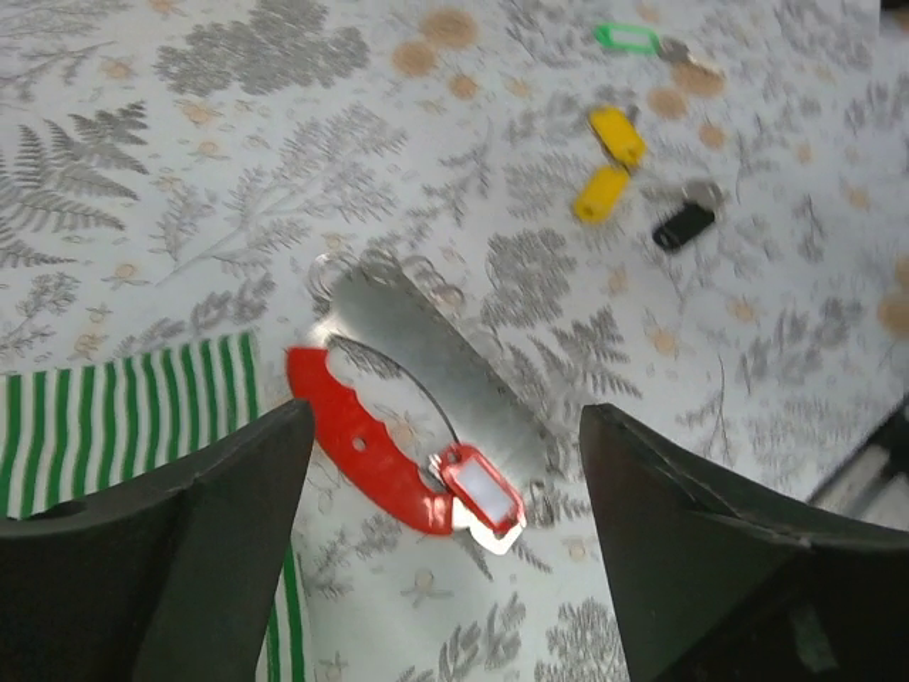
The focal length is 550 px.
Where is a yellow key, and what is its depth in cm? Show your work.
Pixel: (598, 199)
Endpoints: (587, 184), (616, 203)
Size in pixels = √((616 − 587)² + (203 − 184)²) = 35 px
True size ≈ 2.1 cm
Distance from the camera = focal length × true size ÷ size in pixels = 550 × 2.1 ÷ 35 = 33.0 cm
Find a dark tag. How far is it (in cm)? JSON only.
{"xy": [679, 228], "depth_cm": 33.8}
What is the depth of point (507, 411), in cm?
27.9
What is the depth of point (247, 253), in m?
0.296
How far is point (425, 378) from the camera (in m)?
0.282
